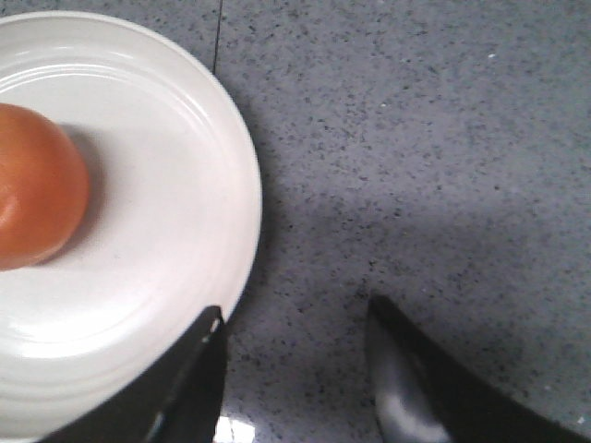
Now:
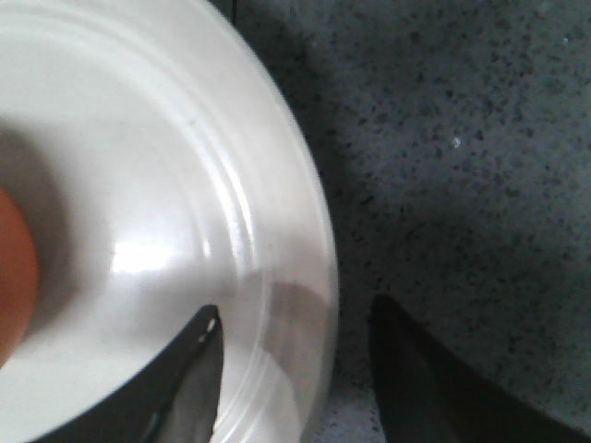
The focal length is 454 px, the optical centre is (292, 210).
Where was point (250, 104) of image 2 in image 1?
[220, 115]
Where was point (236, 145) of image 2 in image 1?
[210, 142]
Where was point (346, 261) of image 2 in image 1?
[270, 213]
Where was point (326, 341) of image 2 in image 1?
[253, 232]
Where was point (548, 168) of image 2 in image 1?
[378, 165]
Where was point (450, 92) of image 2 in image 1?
[325, 126]
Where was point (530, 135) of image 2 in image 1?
[368, 148]
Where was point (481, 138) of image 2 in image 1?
[343, 149]
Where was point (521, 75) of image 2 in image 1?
[361, 120]
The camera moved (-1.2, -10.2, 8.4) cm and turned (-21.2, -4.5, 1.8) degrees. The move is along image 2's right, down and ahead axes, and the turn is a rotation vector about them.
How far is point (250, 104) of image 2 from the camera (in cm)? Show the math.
Same point in image 1: (220, 115)
Lens distortion: small
Corrected for the turn = (220, 115) rotated by (21.2, 4.5, -1.8) degrees = (241, -81)
Parallax in y = -81 - 104 = -185 px
Pixels from centre = -81 - 210 = -291 px
Depth = (focal length * move down - pixels from centre * move ahead) / parallax = (454 * (-10.2) - (-291) * 8.4) / (-185) = (-4630.8 - (-2444.4)) / (-185) = -2186.4 / (-185) = 11.8 cm
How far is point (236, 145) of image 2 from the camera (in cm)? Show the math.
Same point in image 1: (210, 142)
Lens distortion: small
Corrected for the turn = (210, 142) rotated by (21.2, 4.5, -1.8) degrees = (233, -44)
Parallax in y = -44 - 145 = -189 px
Pixels from centre = -44 - 210 = -254 px
Depth = (focal length * move down - pixels from centre * move ahead) / parallax = (454 * (-10.2) - (-254) * 8.4) / (-189) = (-4630.8 - (-2133.6)) / (-189) = -2497.2 / (-189) = 13.2 cm
